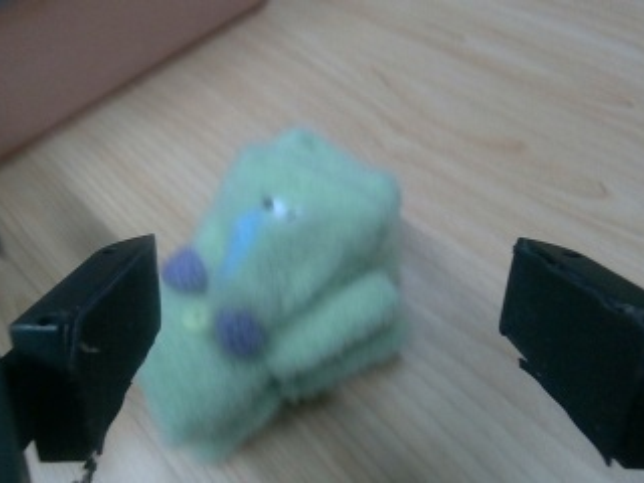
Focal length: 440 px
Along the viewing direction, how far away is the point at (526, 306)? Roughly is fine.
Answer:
~9 cm
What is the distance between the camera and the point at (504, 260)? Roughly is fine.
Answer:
~19 cm
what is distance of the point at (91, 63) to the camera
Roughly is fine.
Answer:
~24 cm
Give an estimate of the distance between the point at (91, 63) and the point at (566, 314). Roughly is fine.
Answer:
~26 cm
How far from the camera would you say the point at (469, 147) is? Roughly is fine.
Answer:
~23 cm
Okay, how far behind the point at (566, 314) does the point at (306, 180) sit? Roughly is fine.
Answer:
~7 cm
